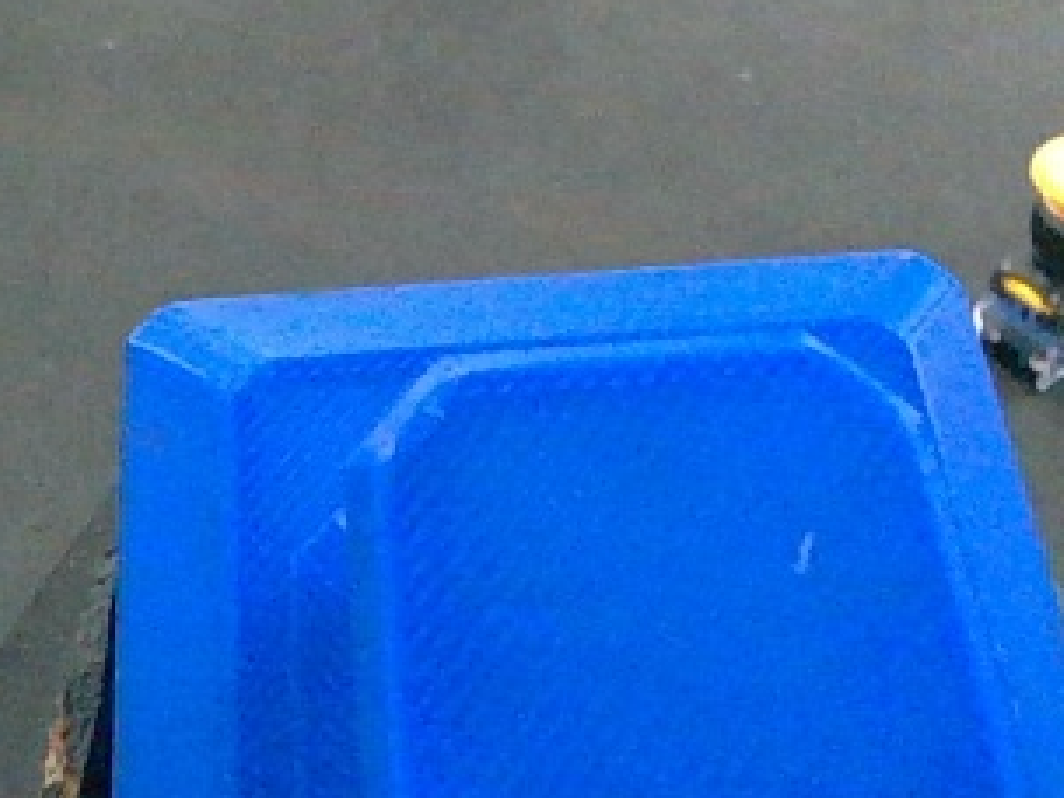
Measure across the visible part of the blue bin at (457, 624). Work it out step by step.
Actual size ≈ 4.6 cm
Endpoints: (120, 624), (1062, 624)
Size in pixels = 1062 - 120 = 942 px
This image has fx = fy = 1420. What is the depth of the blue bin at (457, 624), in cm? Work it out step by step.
Distance from the camera = focal length * actual size / size in pixels = 1420 * 4.6 / 942 = 6.9 cm
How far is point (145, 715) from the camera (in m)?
0.067
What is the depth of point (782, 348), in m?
0.071
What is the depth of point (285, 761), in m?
0.065
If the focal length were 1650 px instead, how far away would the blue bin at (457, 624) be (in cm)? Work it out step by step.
Distance from the camera = focal length * actual size / size in pixels = 1650 * 4.6 / 942 = 8.1 cm
